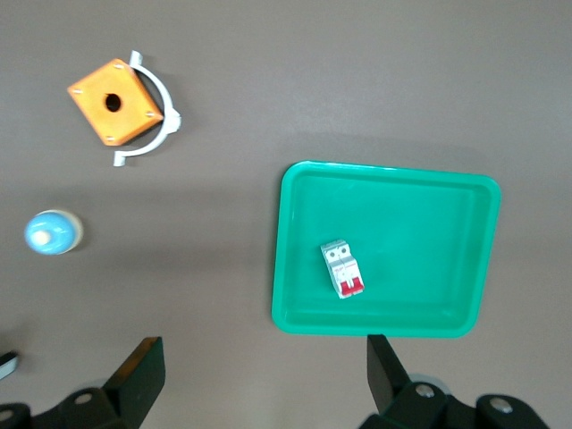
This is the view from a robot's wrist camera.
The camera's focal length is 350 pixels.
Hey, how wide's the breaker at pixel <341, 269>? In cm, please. 3.9 centimeters
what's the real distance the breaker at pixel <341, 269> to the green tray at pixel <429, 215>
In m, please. 0.175 meters
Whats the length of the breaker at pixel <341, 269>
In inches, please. 3.2 inches
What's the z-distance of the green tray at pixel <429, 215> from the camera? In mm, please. 536 millimeters
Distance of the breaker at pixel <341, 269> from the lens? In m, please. 0.475 meters
